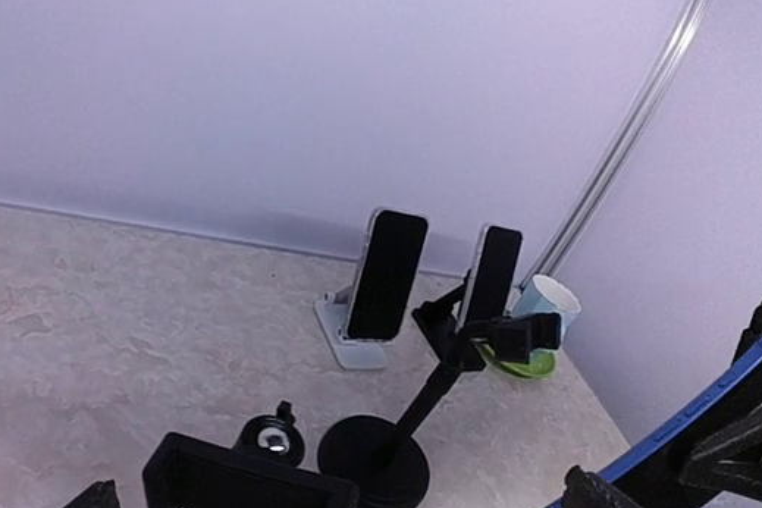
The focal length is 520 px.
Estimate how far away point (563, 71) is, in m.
0.709
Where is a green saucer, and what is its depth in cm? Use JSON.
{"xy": [543, 364], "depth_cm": 71.4}
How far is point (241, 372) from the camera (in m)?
0.509
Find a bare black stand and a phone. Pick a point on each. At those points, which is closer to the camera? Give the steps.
Bare black stand: pixel (373, 452), depth ≈ 46.2 cm
Phone: pixel (386, 270), depth ≈ 55.9 cm
Comparison: 46.2 < 55.9
Answer: bare black stand
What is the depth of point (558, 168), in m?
0.824
